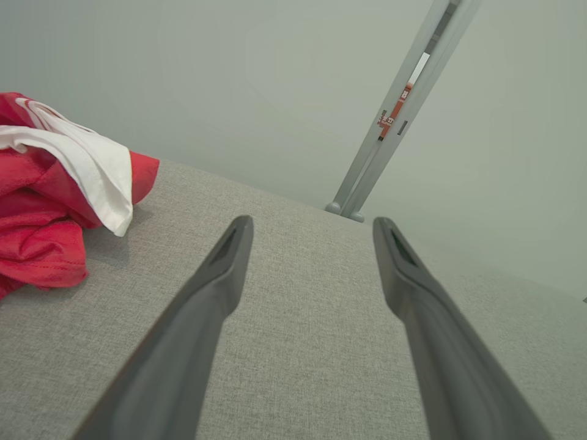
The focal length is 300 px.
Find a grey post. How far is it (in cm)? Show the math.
Position in the image: (373, 168)
Edge pixels: (386, 96), (418, 113)
Apparent span = sqrt((418 - 386)^2 + (113 - 96)^2) = 36 px
Actual span ≈ 8.1 cm
Depth = focal length * actual span / apparent span = 300 * 8.1 / 36 = 67.5 cm
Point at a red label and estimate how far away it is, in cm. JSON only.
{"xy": [397, 110], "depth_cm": 66.5}
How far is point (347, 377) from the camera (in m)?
0.235
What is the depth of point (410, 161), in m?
0.722
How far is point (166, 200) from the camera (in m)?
0.334
